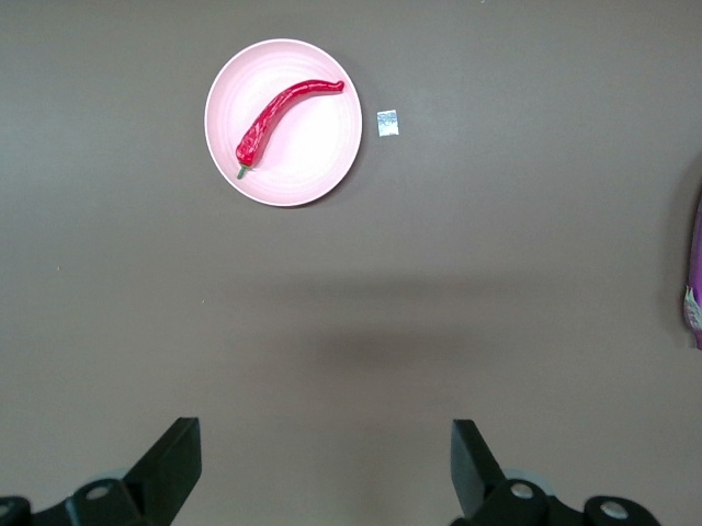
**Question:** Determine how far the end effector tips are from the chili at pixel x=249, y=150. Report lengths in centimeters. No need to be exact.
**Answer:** 44 centimeters

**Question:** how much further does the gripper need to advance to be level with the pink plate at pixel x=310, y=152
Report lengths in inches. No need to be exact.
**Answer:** 16 inches

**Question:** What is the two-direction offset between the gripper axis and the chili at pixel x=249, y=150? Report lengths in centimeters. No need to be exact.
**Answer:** 12 centimeters left / 18 centimeters up

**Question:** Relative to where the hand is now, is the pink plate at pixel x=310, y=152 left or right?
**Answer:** left

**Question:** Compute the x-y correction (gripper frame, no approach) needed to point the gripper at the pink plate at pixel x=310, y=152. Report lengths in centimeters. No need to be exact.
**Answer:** 5 centimeters left / 18 centimeters up

